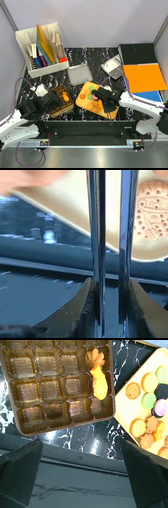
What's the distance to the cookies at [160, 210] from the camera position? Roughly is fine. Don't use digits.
eighteen centimetres
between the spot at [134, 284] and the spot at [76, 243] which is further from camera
the spot at [76, 243]
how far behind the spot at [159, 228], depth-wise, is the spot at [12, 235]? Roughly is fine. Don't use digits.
three centimetres
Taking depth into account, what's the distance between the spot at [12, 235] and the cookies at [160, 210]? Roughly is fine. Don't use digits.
thirteen centimetres
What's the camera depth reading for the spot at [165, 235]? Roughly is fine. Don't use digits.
twenty centimetres
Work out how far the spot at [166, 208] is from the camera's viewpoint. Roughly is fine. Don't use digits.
eighteen centimetres
